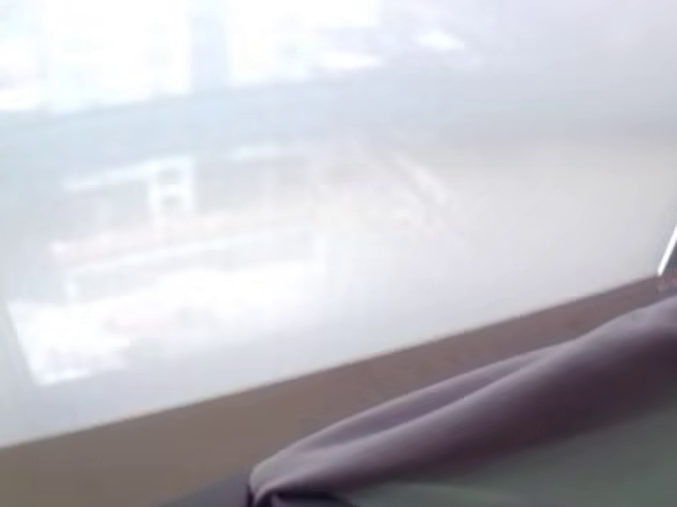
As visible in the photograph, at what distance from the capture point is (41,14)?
0.491 metres

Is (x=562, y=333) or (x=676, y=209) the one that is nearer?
(x=562, y=333)

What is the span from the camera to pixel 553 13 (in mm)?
733

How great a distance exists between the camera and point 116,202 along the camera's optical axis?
634 millimetres

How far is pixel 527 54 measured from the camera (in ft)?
2.480

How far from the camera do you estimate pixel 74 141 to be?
575 millimetres

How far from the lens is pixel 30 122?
1.776ft

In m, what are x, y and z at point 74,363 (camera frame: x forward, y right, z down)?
(0.726, -0.346, 0.140)

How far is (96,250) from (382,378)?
354mm

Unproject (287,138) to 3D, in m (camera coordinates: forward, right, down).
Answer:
(0.684, -0.057, -0.133)

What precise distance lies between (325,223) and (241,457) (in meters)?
0.343

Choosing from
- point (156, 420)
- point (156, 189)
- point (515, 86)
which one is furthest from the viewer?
point (515, 86)

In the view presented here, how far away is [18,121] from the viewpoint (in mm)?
535

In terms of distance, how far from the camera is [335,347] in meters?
0.907

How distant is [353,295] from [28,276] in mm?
445

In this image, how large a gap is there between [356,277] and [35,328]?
43.8 centimetres

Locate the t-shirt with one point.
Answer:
(576, 427)

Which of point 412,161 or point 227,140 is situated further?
point 412,161
